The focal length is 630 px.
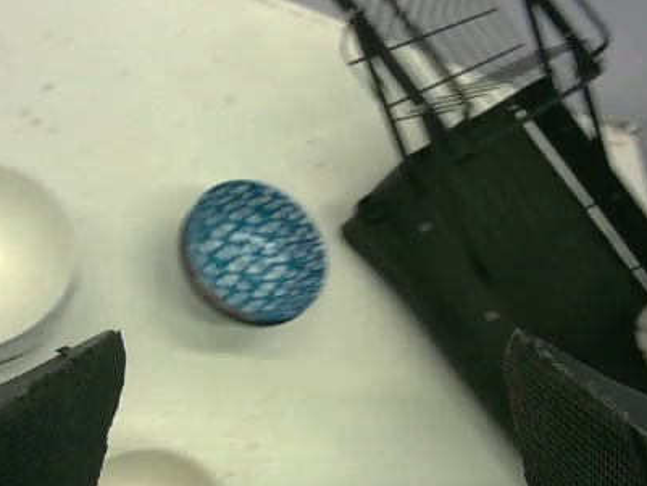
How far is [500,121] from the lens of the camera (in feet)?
2.321

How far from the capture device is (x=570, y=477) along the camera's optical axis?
10.3 cm

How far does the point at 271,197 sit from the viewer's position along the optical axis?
1.709 feet

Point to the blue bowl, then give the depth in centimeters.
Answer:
(254, 249), 53.4 centimeters

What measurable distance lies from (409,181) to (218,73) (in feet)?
0.746

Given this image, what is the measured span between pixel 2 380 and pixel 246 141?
300mm

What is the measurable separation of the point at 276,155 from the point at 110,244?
0.618 feet

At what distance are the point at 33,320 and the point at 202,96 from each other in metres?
0.322

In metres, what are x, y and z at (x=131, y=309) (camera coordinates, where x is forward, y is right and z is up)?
(0.491, -0.149, -0.052)

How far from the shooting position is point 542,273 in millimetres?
676

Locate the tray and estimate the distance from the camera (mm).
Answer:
(526, 254), 675 mm

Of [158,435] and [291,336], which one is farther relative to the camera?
[291,336]

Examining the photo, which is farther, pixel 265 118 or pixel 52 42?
pixel 265 118

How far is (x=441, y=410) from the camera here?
581 millimetres

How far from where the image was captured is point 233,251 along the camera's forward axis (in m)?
0.526

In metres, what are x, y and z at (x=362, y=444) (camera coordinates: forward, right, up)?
(0.532, 0.033, -0.173)

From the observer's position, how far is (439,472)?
554mm

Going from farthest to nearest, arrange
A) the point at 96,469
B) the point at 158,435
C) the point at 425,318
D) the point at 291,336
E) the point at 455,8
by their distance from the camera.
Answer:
the point at 455,8 > the point at 425,318 > the point at 291,336 > the point at 158,435 > the point at 96,469

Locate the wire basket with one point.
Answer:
(462,28)

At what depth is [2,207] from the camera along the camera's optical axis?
15.00 inches
